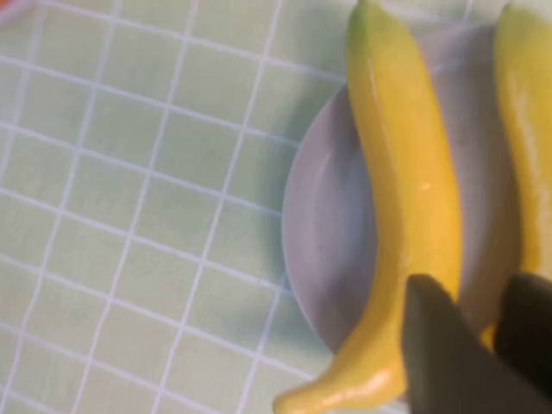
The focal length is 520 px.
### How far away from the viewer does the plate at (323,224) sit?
28.7 centimetres

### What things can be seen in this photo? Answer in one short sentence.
There are bananas on a plate, a surface with a grid pattern, dark gripper fingers, and part of a reddish object in a corner.

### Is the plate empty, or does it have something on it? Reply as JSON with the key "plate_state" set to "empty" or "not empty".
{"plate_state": "not empty"}

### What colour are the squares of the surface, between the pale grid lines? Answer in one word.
Green

